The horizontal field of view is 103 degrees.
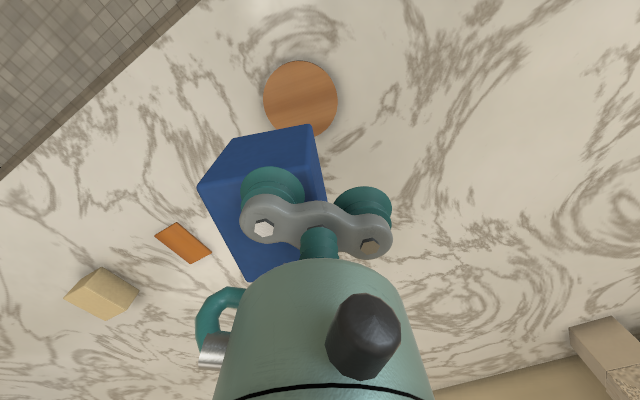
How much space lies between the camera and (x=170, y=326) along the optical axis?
0.636 metres

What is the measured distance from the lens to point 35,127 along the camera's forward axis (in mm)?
1232

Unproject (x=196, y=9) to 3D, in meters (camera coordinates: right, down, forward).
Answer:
(-0.142, -0.219, 0.293)

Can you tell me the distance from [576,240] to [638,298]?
32.2 cm

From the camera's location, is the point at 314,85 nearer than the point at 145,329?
Yes

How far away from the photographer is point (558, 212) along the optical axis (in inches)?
18.33

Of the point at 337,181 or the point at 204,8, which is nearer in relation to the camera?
the point at 204,8

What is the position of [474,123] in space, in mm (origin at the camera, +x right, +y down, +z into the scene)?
(226, -112, 373)

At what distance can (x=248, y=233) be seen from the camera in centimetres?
11.3

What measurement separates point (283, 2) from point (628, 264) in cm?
83.3

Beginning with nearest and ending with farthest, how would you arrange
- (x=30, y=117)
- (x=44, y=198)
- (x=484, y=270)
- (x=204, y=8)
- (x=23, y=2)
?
(x=204, y=8) < (x=44, y=198) < (x=484, y=270) < (x=23, y=2) < (x=30, y=117)

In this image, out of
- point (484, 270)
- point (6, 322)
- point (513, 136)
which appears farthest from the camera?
point (6, 322)

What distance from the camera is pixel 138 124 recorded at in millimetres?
363

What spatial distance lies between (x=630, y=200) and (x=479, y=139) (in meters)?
0.333

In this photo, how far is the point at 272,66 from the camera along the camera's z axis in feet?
1.072

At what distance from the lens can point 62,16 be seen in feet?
3.281

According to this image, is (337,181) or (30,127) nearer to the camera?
(337,181)

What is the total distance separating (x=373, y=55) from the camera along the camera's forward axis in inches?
12.69

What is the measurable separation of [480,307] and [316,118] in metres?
0.607

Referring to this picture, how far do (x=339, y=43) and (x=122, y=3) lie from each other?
1176mm

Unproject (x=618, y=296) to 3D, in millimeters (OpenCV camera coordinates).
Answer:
(712, 230, 608)

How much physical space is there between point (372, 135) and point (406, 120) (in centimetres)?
5.2

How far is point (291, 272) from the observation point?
0.213ft
